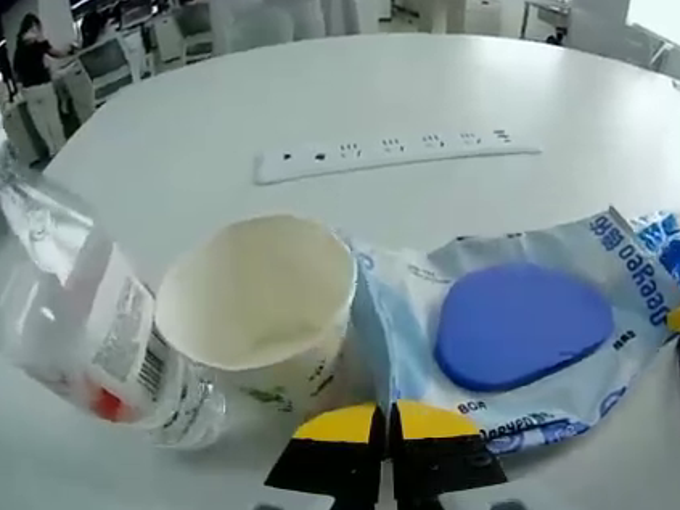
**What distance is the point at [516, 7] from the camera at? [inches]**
96.2 inches.

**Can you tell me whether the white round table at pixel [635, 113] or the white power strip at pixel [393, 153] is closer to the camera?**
The white power strip.

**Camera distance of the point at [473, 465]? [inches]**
2.7 inches.

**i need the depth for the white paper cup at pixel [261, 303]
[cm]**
14.0 centimeters.

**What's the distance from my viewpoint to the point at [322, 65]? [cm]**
53.4 centimeters.

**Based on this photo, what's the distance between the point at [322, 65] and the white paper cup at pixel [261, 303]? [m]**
0.531 meters.

